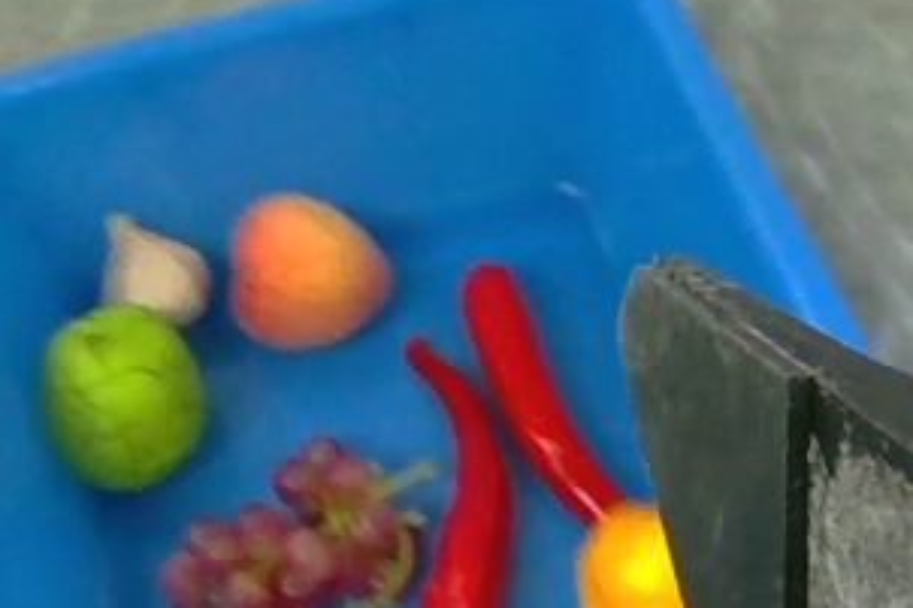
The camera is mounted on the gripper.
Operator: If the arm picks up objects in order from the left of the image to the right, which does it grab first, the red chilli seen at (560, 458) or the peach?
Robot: The peach.
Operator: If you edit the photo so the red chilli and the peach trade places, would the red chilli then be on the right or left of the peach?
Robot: Left.
